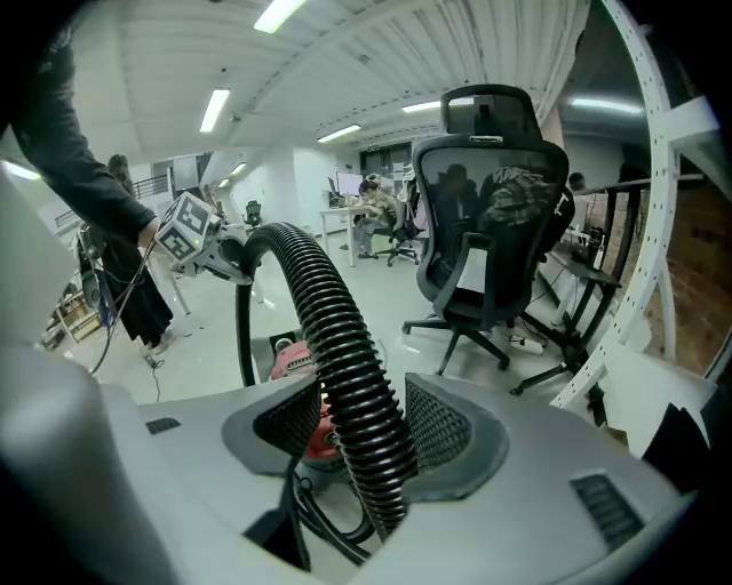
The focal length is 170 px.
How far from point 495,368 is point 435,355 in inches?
14.35

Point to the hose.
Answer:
[342, 378]

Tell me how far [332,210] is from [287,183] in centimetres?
288.4

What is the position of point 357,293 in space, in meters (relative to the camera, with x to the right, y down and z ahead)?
(-0.064, 0.025, 1.671)

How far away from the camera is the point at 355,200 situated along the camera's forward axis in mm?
2145

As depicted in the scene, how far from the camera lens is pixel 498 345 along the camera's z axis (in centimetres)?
93.5

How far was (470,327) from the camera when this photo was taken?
0.661 meters

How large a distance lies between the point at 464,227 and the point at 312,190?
464.0cm

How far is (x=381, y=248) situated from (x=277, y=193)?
3680mm

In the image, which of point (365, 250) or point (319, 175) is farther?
point (319, 175)

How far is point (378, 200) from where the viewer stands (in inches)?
78.94

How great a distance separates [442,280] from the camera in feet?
2.325

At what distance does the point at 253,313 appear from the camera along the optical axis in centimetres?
140.4

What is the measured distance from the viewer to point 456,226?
583 mm

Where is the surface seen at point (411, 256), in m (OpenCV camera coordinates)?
(0.670, -0.484, 2.391)

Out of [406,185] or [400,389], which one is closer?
[400,389]

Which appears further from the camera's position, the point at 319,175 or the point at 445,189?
the point at 319,175

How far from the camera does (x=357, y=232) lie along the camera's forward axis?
8.346ft
